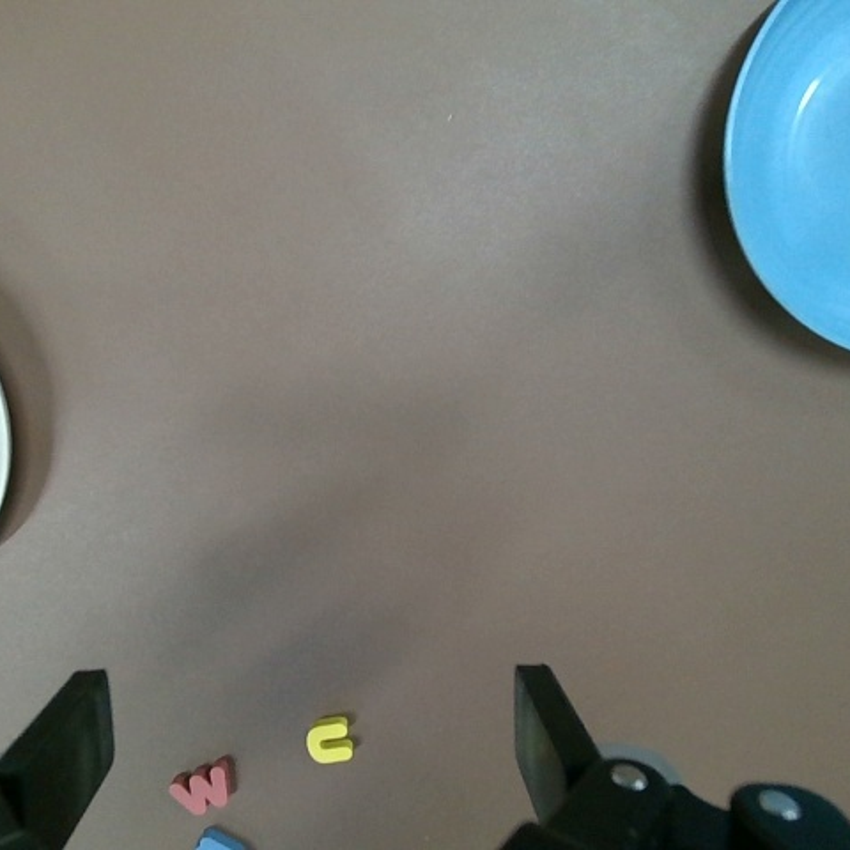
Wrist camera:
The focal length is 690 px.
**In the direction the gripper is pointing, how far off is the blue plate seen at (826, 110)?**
About 17.2 centimetres along the axis.

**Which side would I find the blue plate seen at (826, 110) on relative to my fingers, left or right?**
Confirmed: right.

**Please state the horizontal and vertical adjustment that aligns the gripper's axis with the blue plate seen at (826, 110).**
You'd move 22.9 centimetres right and 18.8 centimetres up.

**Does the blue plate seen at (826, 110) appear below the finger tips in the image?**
No.

